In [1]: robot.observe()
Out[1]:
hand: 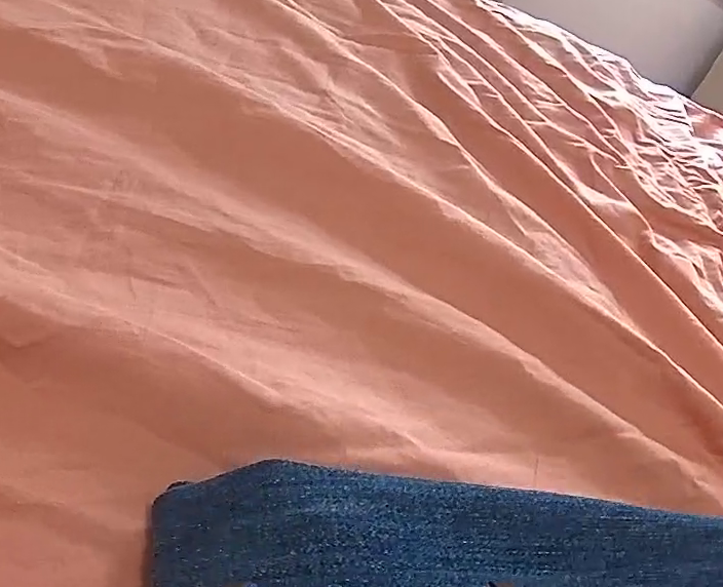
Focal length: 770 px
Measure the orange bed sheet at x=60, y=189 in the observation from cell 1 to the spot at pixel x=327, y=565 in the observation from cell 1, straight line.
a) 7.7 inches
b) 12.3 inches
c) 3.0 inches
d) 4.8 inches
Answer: a
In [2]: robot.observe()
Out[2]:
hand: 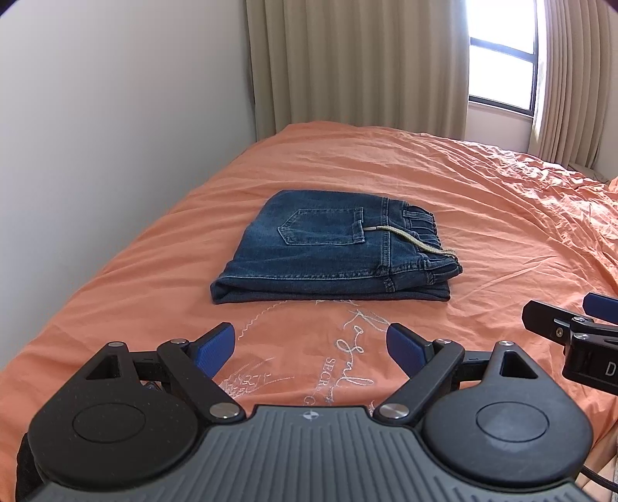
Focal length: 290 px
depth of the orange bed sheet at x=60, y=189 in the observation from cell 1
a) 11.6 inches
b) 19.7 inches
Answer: a
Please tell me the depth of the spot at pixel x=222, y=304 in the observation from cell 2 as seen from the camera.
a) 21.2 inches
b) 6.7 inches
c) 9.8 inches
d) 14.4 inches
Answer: d
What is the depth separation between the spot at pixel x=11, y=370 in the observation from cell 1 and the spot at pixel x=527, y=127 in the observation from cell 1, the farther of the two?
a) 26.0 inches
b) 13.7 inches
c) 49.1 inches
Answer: b
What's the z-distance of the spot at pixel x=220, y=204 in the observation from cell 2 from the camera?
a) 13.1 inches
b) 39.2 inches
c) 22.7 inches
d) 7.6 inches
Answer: c
